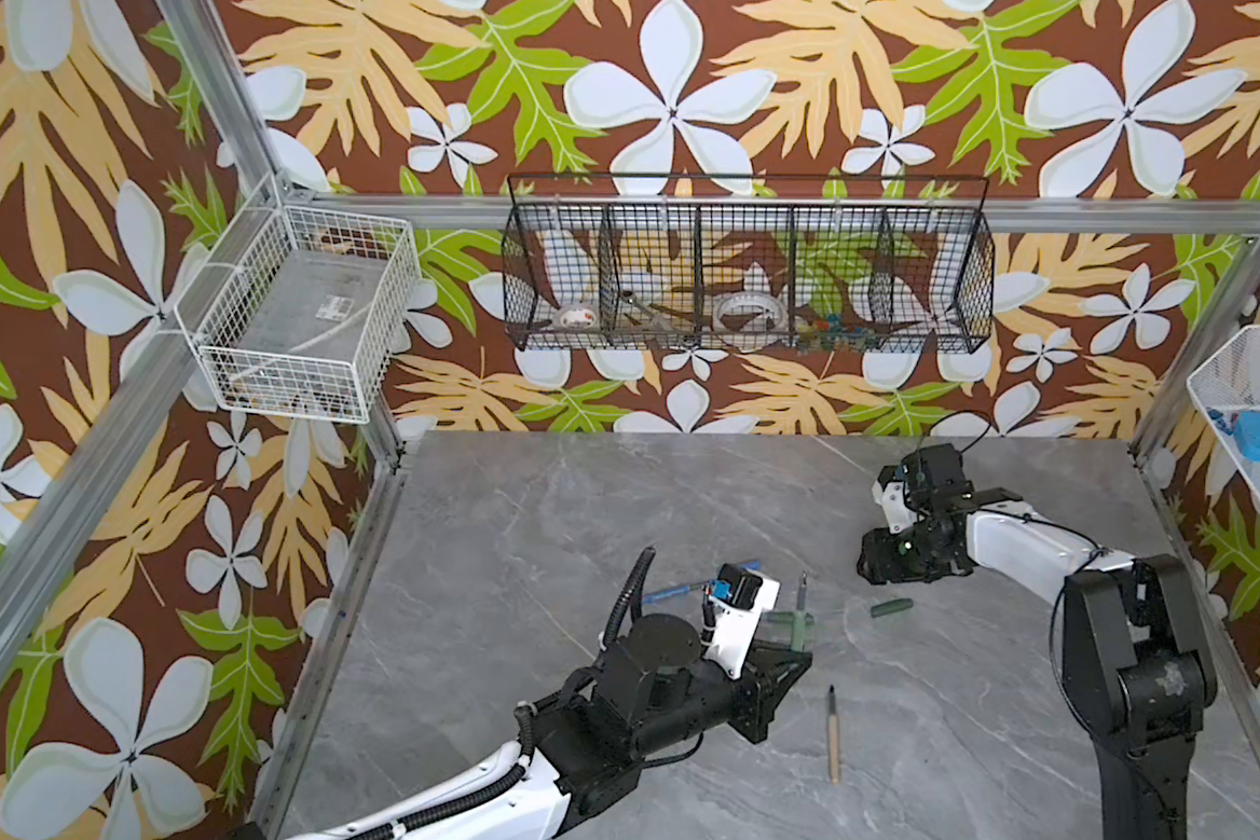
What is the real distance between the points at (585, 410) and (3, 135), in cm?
71.6
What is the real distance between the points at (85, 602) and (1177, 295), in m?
1.275
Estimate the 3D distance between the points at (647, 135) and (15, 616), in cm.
73.7
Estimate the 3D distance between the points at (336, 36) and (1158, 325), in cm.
106.0
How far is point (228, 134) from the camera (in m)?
0.865
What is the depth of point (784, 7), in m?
0.788
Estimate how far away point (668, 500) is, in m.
1.164
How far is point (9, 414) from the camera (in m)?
0.596
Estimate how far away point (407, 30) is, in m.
0.812
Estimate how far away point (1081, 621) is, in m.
0.601
